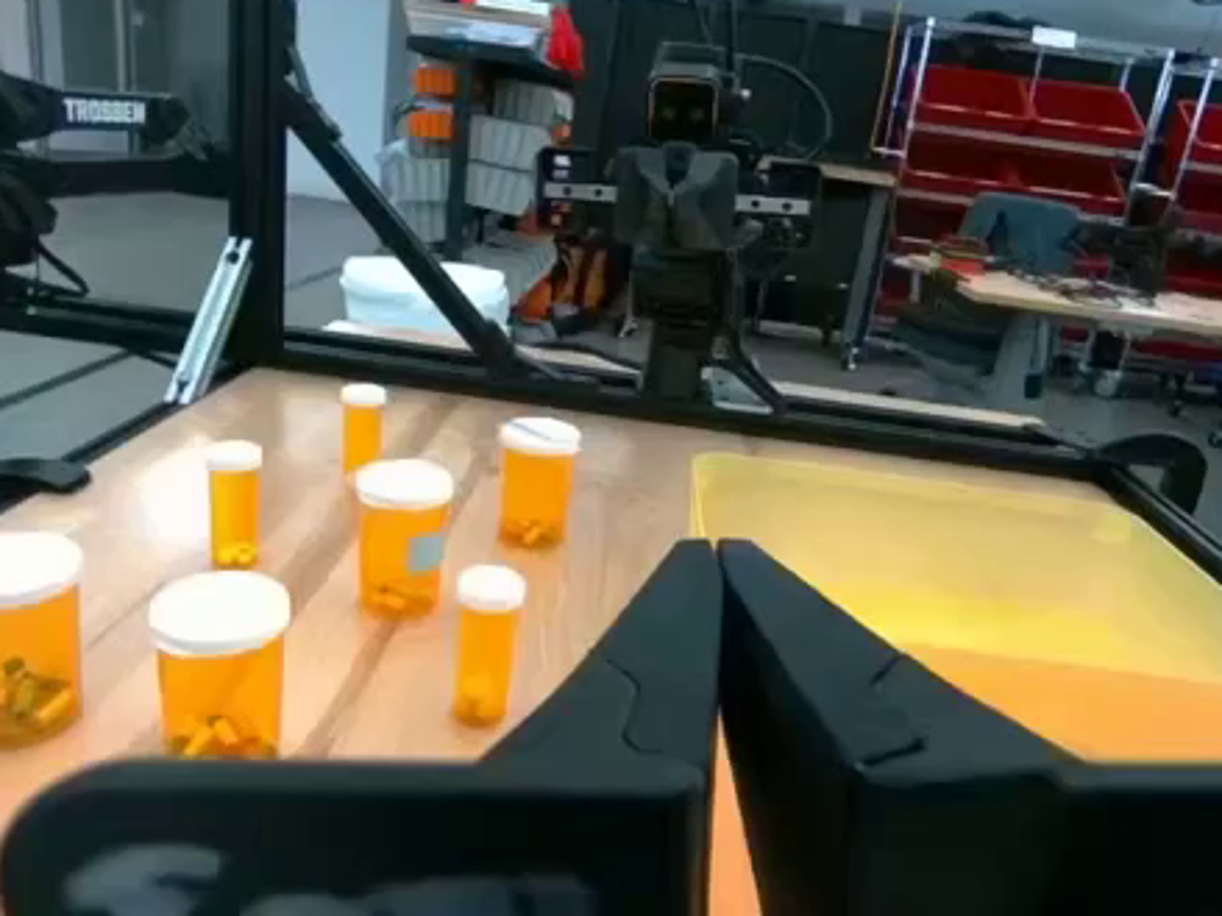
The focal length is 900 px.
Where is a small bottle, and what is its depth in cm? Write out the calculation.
Pixel: (491, 586)
Edges: (488, 722), (491, 566)
Span in pixels = √((491 - 488)² + (722 - 566)²) = 156 px
True span ≈ 6.5 cm
Distance = focal length · true span / span in pixels = 900 · 6.5 / 156 = 37.5 cm
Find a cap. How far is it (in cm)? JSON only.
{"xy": [1, 569], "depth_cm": 31.5}
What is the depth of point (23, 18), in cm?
458.0
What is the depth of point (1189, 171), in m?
3.94
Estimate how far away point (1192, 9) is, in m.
4.62
